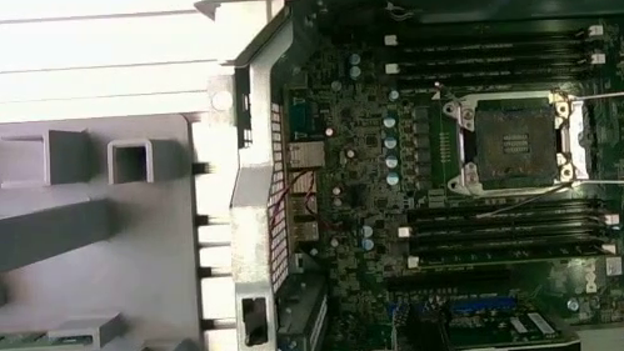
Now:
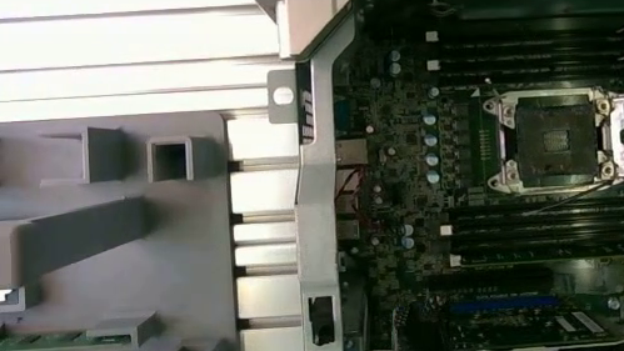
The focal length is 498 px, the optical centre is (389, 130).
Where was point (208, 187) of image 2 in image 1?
[170, 189]
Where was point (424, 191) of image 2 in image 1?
[384, 193]
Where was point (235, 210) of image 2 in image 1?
[200, 212]
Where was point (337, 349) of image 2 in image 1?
[270, 349]
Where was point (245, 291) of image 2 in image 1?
[210, 292]
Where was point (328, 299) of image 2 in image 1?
[262, 300]
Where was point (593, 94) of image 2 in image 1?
[552, 97]
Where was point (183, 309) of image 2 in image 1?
[147, 309]
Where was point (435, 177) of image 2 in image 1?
[395, 180]
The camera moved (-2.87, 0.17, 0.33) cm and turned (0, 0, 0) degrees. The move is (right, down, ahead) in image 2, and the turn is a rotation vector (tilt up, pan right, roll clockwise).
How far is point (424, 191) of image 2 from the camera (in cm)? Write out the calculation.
Match in image 1: (384, 193)
Lens distortion: small
With the camera's turn undone = (384, 193) rotated by (0, 0, 0) degrees = (384, 193)
Parallax in x = 384 − 424 = -40 px
Pixels from centre = 384 − 389 = -5 px
Depth = (focal length × move right − pixels from centre × move ahead) / parallax = (498 × (-2.87) − (-5) × 0.33) / (-40) = (-1429.26 − (-1.65)) / (-40) = -1427.61 / (-40) = 35.7 cm
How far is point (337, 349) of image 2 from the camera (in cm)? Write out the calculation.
Match in image 1: (270, 349)
Lens distortion: small
With the camera's turn undone = (270, 349) rotated by (0, 0, 0) degrees = (270, 349)
Parallax in x = 270 − 337 = -67 px
Pixels from centre = 270 − 389 = -119 px
Depth = (focal length × move right − pixels from centre × move ahead) / parallax = (498 × (-2.87) − (-119) × 0.33) / (-67) = (-1429.26 − (-39.27)) / (-67) = -1389.99 / (-67) = 20.7 cm
